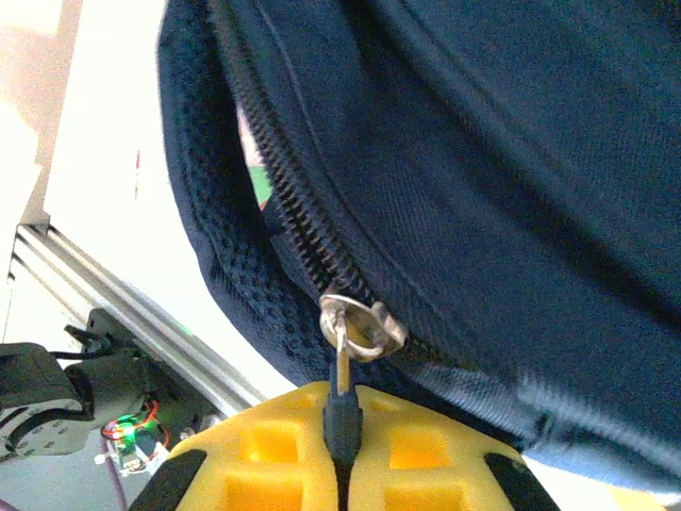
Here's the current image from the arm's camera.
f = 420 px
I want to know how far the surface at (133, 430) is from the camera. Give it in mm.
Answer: 413 millimeters
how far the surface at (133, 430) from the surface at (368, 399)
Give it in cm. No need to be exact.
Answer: 42 centimeters
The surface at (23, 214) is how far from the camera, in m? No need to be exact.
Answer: 0.57 meters
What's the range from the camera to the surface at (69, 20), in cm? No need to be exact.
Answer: 50 centimeters
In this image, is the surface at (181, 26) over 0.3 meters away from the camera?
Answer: Nope
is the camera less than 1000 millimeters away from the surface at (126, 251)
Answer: Yep
